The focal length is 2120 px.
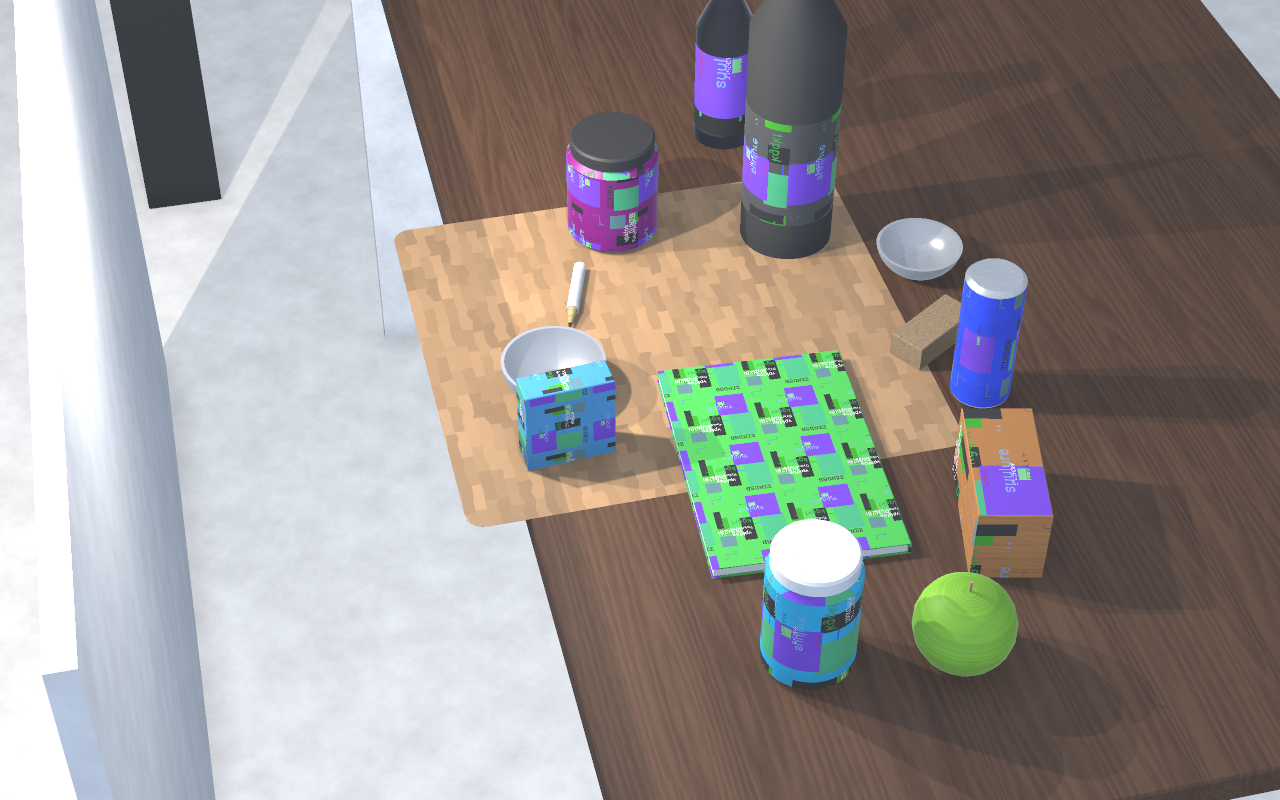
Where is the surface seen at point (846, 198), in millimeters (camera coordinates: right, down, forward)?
(205, -200, 2102)

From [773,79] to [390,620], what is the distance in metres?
1.094

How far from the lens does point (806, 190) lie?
6.489 feet

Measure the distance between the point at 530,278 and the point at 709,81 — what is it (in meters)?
0.285

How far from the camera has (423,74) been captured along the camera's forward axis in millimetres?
2259

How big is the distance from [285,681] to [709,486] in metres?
1.035

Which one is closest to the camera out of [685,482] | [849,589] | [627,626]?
[849,589]

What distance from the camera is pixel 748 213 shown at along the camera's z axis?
2.021 m

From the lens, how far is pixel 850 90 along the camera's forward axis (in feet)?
7.351

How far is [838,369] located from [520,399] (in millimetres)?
302

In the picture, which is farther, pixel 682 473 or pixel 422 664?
pixel 422 664

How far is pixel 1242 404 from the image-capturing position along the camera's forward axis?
6.178 feet

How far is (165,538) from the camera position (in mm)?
2329

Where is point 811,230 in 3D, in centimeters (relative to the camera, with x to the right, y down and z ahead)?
(16.3, -16.1, 201.4)

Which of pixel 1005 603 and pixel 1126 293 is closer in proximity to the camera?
pixel 1005 603

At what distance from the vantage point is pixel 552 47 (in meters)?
2.298

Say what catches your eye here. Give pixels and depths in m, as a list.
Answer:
- bowl [919, 248]: 2.036 m
- box [1002, 493]: 1.696 m

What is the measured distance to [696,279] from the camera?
200.8cm
